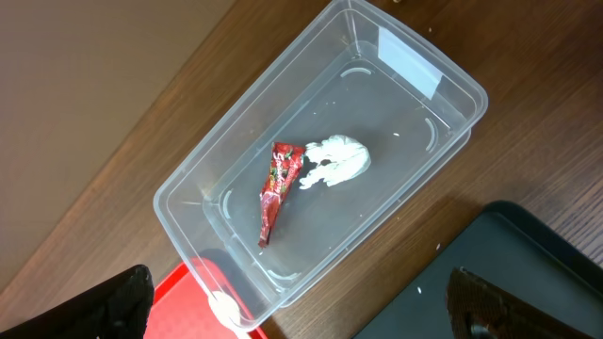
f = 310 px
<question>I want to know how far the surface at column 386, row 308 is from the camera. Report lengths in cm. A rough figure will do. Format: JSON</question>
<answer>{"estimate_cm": 35}</answer>
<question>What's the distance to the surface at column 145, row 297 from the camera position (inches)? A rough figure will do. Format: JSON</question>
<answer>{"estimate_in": 4}</answer>
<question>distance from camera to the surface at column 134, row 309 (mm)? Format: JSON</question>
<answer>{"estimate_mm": 85}</answer>
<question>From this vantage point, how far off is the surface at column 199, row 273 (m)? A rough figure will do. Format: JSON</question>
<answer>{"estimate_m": 0.32}</answer>
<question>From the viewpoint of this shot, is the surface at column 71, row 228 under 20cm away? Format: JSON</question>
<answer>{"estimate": false}</answer>
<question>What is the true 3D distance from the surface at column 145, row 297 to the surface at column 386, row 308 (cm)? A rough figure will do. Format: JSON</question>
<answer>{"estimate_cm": 32}</answer>
